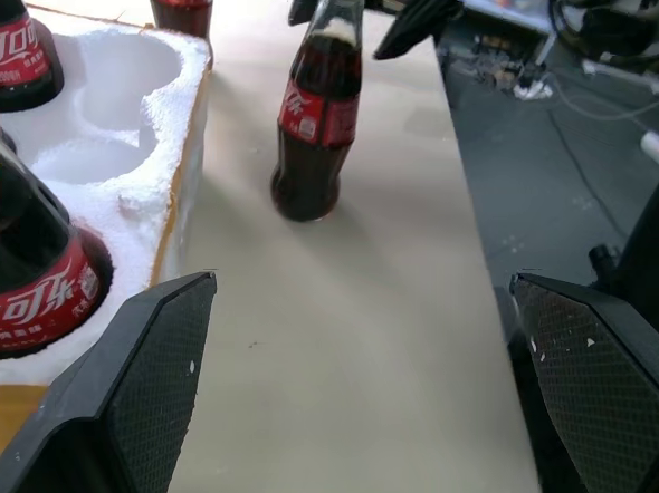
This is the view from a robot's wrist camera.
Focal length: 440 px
- deeper object, the surface at <95, 119> vs the surface at <172, 467>: surface at <95, 119>
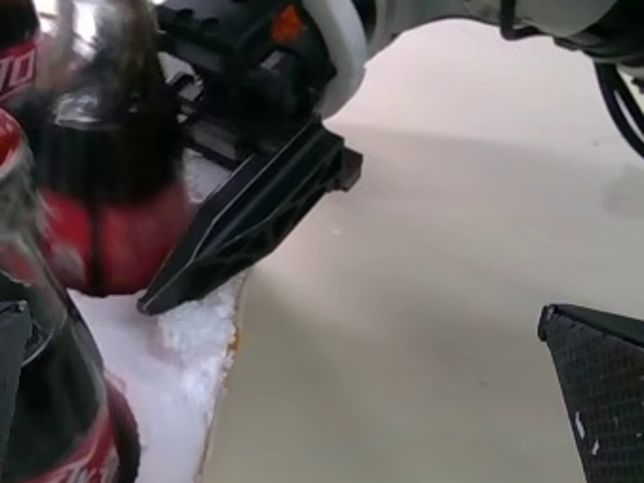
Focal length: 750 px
- deeper object, the surface at <232, 181> vs the surface at <587, 183>: surface at <587, 183>
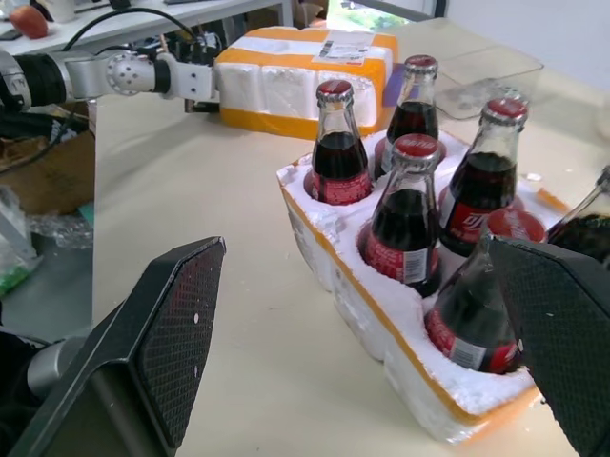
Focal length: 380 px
- deeper object, the surface at <491, 371> vs the surface at <478, 79>: surface at <478, 79>
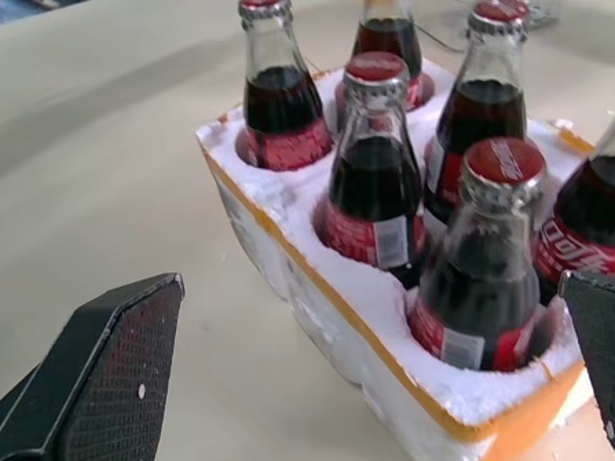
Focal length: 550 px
- deeper object, the surface at <279, 95> vs the surface at <79, 161>: surface at <79, 161>
